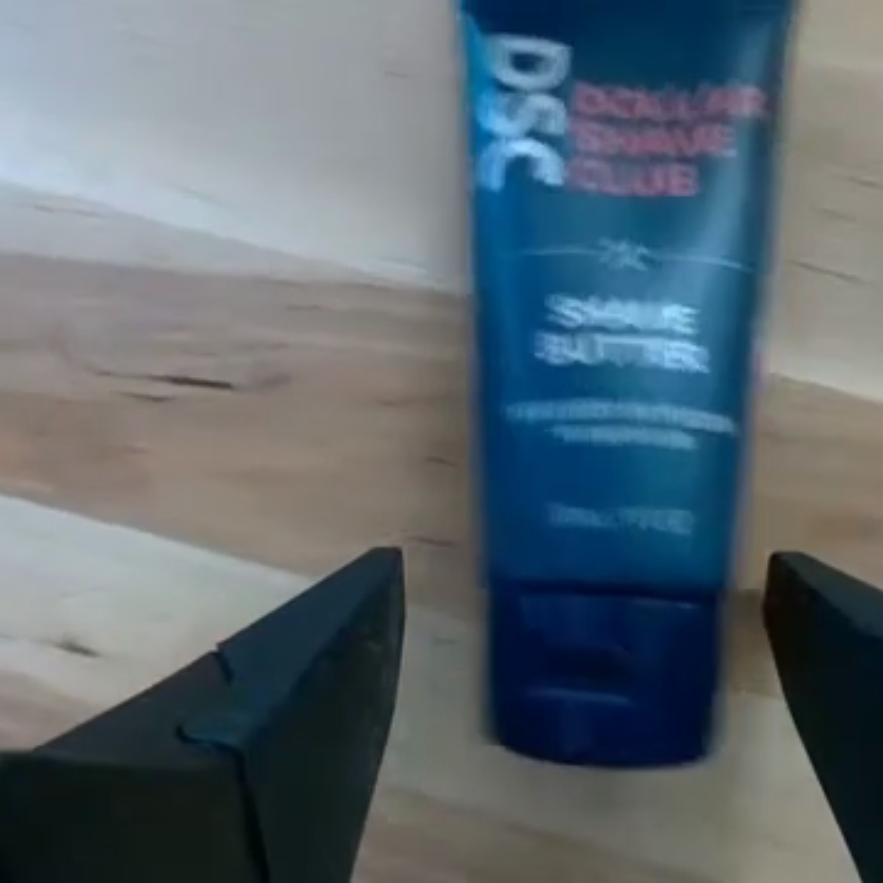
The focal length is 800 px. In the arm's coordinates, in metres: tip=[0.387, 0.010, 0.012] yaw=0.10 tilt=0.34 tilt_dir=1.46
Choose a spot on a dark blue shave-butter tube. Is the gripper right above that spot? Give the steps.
Dark blue shave-butter tube: at (609, 369)
Spot straight below the gripper: (583, 586)
Offset right in the picture ≈ 0.000 m
Offset up in the picture ≈ 0.028 m
Picture right, in the arm's axes = (cos(yaw), sin(yaw)) = (cos(0.10), sin(0.10)) = (0.995, 0.100)
Picture up, in the arm's axes = (-sin(yaw), cos(yaw)) = (-0.100, 0.995)
Move = offset right * picture right + offset up * picture up = 0.000 * (0.995, 0.100) + 0.028 * (-0.100, 0.995) = (-0.003, 0.028) m
Goal = tip + move = (0.387, 0.010) + (-0.003, 0.028) = (0.384, 0.038) m
Distance to move = sqrt((-0.003)^2 + 0.028^2) = 0.028 m
Lined up (within 0.02 m)? 0.028 >= 0.02, so no
